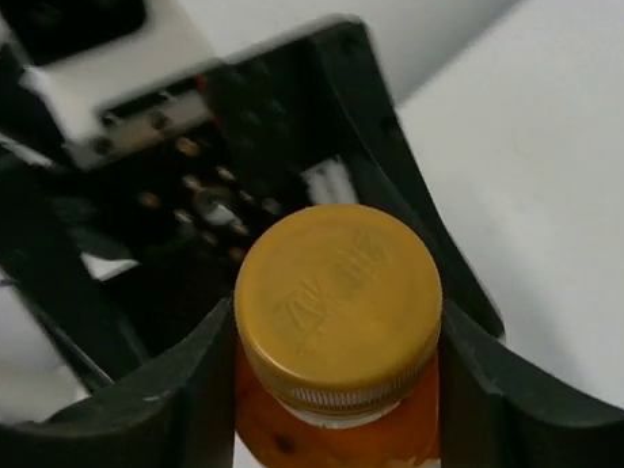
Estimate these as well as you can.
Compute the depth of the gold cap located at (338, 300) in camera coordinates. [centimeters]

It's about 11.0 cm away.

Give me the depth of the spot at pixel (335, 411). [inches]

It's about 4.3 in away.

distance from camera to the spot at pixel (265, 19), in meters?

Approximately 0.724 m.

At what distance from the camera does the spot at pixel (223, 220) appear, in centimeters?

20.3 cm from the camera.

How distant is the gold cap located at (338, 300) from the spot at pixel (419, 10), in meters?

About 0.735 m, straight-line.

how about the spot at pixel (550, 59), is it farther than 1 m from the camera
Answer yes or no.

no

